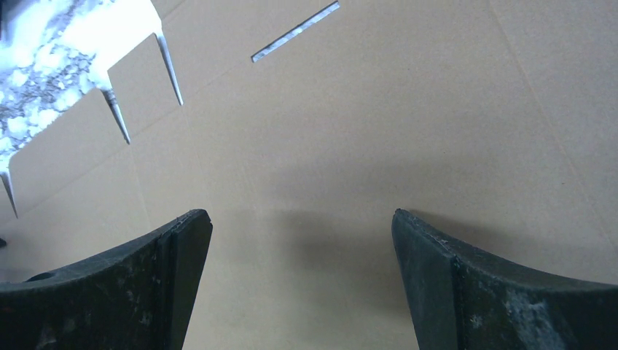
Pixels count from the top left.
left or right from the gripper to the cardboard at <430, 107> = right
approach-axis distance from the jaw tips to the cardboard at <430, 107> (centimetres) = 4
